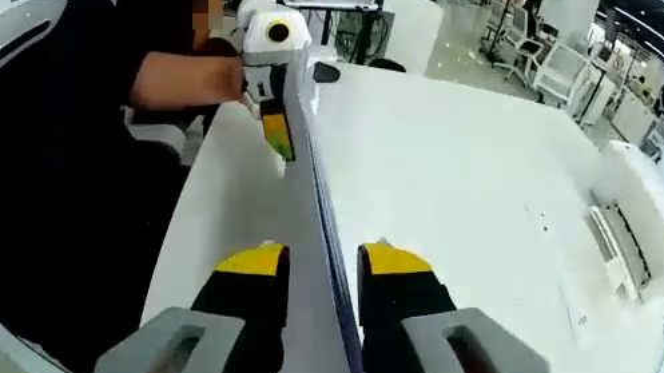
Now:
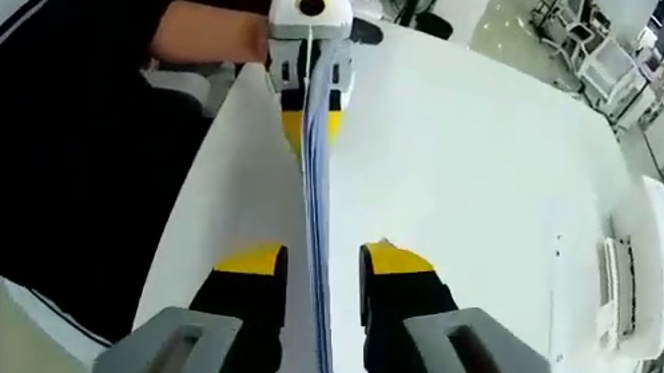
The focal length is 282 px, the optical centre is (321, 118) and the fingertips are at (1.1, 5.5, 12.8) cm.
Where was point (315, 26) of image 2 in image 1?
[282, 51]
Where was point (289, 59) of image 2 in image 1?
[263, 80]
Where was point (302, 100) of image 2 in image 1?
[280, 109]
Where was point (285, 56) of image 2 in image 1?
[259, 78]
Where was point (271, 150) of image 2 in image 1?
[258, 176]
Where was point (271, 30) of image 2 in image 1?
[245, 59]
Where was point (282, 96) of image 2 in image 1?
[261, 108]
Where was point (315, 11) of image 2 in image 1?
[282, 37]
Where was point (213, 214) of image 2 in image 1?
[207, 232]
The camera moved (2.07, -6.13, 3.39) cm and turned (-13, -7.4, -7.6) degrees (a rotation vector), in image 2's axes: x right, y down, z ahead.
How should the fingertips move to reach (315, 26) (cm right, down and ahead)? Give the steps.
Same point in image 1: (282, 51)
Lens distortion: small
Without the rotation = (282, 51) rotated by (13, 7.4, 7.6) degrees = (331, -23)
Disparity in y = -23 - 26 = -49 px
Pixels from centre = -23 - 118 = -141 px
Depth = (focal length * move down - pixels from centre * move ahead) / disparity = (282 * (-6.13) - (-141) * 3.39) / (-49) = (-1728.66 - (-477.99)) / (-49) = -1250.67 / (-49) = 25.5 cm
Right of the camera ≈ -0.6 cm
Down from the camera ≈ -8.7 cm
Offset = (right, down, depth) - fingertips = (-0.6, -8.7, 25.5) - (1.1, 5.5, 12.8) = (-1.7, -14.2, 12.7) cm
Would closing now pinch that exact spot? no
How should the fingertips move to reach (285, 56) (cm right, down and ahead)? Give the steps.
Same point in image 1: (259, 78)
Lens distortion: small
Without the rotation = (259, 78) rotated by (13, 7.4, 7.6) degrees = (304, 5)
Disparity in y = 5 - 56 = -51 px
Pixels from centre = 5 - 118 = -113 px
Depth = (focal length * move down - pixels from centre * move ahead) / disparity = (282 * (-6.13) - (-113) * 3.39) / (-51) = (-1728.66 - (-383.07)) / (-51) = -1345.59 / (-51) = 26.4 cm
Right of the camera = (x - centre x) * depth / focal length = (285 - 321) * 26.4 / 282 = -3.4 cm
Down from the camera = (y - centre y) * depth / focal length = (56 - 118) * 26.4 / 282 = -5.8 cm
Offset = (right, down, depth) - fingertips = (-3.4, -5.8, 26.4) - (1.1, 5.5, 12.8) = (-4.5, -11.3, 13.6) cm
Would closing now pinch that exact spot? no
